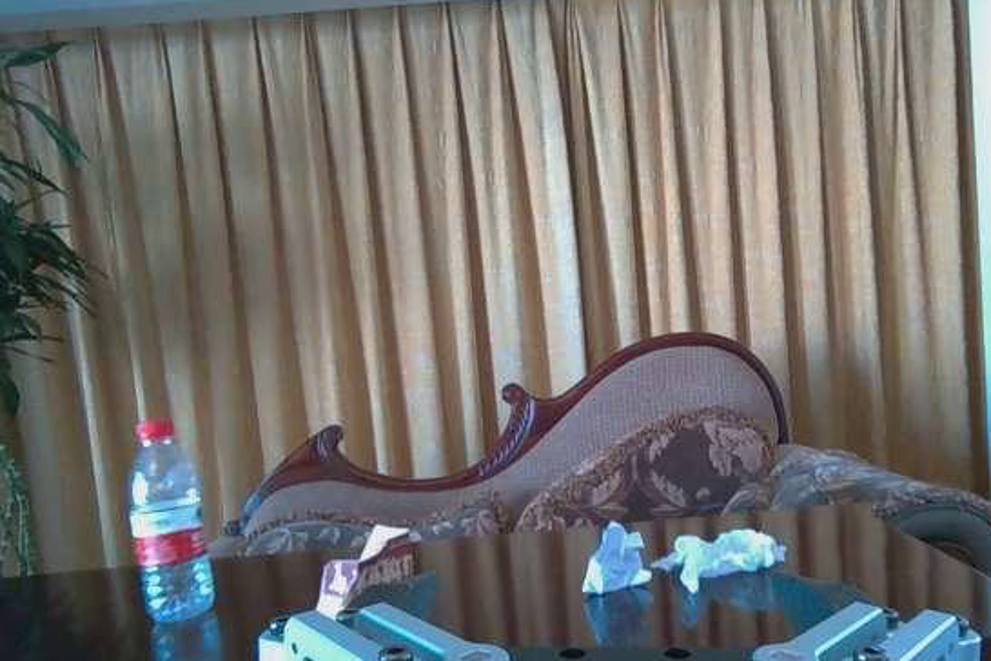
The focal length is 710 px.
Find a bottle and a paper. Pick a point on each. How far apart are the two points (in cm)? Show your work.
Bottle: at (164, 489), depth ≈ 71.1 cm
Paper: at (614, 563), depth ≈ 68.8 cm
Gap across the image ≈ 45.8 cm
Depth gap = 71.1 − 68.8 = 2.3 cm
Straight-line distance = √(gap across the image² + depth gap²) = √(45.8² + 2.3²) = 45.9 cm
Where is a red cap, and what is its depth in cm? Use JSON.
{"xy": [155, 434], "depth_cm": 71.0}
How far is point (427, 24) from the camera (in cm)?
253.1
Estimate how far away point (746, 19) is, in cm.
258.6
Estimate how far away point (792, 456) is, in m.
1.918
